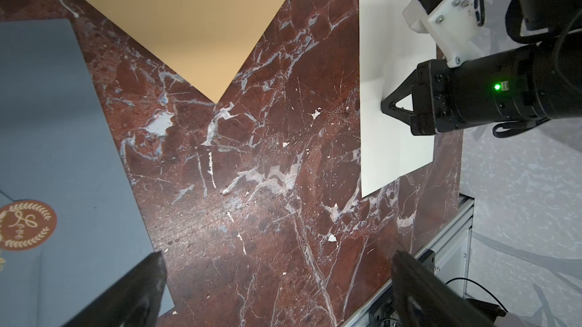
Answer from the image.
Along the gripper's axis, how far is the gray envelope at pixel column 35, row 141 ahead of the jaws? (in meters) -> 0.060 meters
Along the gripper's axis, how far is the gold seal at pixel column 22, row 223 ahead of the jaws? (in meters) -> 0.039 meters
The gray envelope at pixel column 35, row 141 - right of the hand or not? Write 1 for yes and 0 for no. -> 0
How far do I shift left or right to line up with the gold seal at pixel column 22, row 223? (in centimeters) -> 15.8 centimeters to the left
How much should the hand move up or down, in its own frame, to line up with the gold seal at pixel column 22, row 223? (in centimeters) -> 2.1 centimeters down
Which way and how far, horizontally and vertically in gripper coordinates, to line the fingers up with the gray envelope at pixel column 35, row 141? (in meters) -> 0.148 meters to the left; 0.023 meters up
